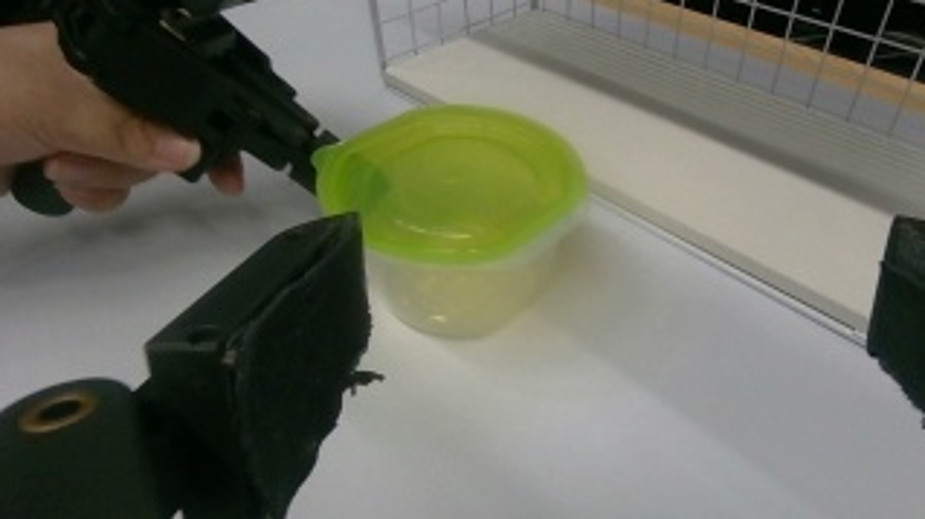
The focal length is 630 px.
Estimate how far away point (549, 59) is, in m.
0.44
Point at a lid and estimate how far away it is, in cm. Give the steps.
Location: (459, 178)
Edges: (317, 184), (584, 184)
Apparent size = 584 − 317 = 267 px
Real size ≈ 10.8 cm
Distance from the camera = focal length × real size / apparent size = 630 × 10.8 / 267 = 25.5 cm
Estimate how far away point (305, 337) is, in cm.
7.5
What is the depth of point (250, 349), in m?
0.06
